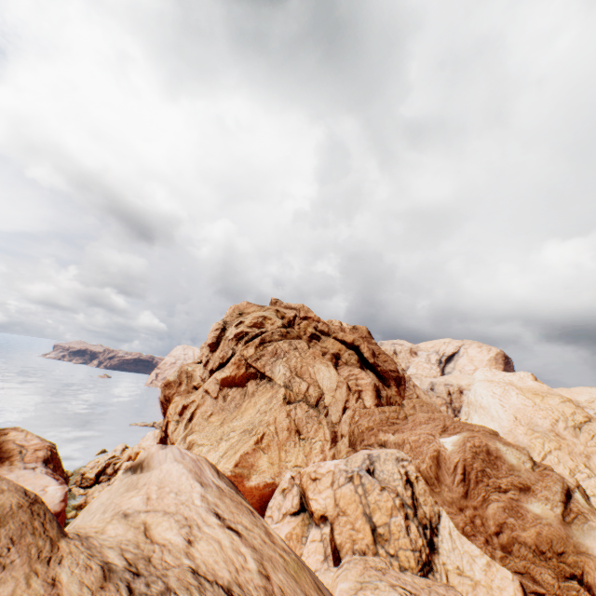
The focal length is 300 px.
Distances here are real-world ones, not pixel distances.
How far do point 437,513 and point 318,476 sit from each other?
373 inches

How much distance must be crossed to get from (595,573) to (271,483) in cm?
2330

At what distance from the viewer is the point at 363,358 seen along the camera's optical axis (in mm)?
45812

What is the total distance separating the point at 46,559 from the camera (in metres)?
1.76

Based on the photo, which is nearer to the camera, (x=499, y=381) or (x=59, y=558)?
(x=59, y=558)

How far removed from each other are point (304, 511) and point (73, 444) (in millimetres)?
79962

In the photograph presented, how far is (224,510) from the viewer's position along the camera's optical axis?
3.30m

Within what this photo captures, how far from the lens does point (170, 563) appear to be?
2.29 metres

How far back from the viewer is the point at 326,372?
37750 millimetres

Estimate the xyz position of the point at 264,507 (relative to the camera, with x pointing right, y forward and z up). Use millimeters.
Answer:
(-3194, 28000, -19731)

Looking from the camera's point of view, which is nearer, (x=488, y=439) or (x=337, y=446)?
(x=488, y=439)

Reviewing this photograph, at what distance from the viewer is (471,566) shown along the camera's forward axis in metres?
20.6

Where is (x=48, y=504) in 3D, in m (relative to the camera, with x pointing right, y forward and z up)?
(-24.58, 29.41, -20.35)

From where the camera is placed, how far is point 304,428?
32125mm

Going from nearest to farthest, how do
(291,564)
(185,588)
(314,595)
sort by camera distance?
(185,588) < (314,595) < (291,564)

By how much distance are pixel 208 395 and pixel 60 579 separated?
36536 mm

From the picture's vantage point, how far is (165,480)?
11.7ft

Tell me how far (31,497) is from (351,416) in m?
36.5

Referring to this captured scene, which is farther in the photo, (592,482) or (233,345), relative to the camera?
(233,345)

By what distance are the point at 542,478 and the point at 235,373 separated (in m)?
29.8

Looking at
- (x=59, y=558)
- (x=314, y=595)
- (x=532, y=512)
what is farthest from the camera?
(x=532, y=512)

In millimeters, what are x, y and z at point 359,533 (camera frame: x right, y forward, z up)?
(4526, 21781, -17187)

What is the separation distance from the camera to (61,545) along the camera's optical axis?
1.92 m
